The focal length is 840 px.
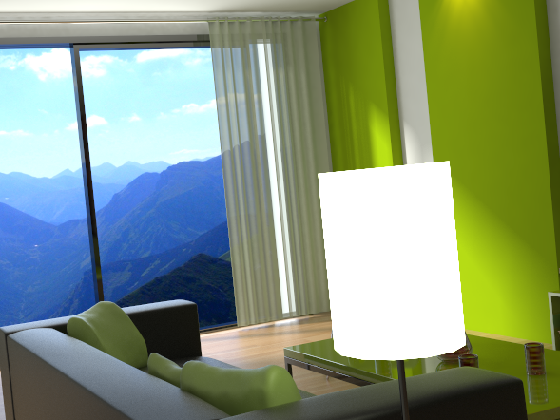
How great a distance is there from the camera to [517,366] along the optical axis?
3654 mm

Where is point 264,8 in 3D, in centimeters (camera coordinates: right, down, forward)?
(-13, -167, 696)

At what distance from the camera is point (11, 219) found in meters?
12.2

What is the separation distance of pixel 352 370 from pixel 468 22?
302cm

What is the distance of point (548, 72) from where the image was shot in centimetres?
543

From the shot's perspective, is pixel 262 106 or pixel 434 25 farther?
pixel 262 106

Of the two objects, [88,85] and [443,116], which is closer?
[443,116]

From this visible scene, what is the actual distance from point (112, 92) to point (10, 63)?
1.56m

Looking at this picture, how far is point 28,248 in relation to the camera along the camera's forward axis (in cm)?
1235

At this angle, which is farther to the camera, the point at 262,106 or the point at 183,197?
the point at 183,197

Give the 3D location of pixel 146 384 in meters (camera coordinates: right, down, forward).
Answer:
(-0.42, 0.55, 2.65)

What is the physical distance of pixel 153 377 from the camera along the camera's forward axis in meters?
2.77

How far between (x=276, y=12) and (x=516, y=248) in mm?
2921

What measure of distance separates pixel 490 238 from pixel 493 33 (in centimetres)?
139

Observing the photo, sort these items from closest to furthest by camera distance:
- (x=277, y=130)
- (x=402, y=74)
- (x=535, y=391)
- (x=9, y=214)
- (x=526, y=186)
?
(x=535, y=391) → (x=526, y=186) → (x=402, y=74) → (x=277, y=130) → (x=9, y=214)

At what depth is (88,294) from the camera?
41.7ft

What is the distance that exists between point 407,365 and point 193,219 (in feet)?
30.7

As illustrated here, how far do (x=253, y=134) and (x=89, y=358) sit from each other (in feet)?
13.7

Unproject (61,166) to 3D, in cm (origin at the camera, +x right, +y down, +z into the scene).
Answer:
(-331, -65, 1255)

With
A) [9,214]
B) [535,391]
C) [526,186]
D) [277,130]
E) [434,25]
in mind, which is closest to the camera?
[535,391]

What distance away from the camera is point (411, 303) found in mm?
1748

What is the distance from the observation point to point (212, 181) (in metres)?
13.0

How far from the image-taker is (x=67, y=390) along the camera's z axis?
295cm
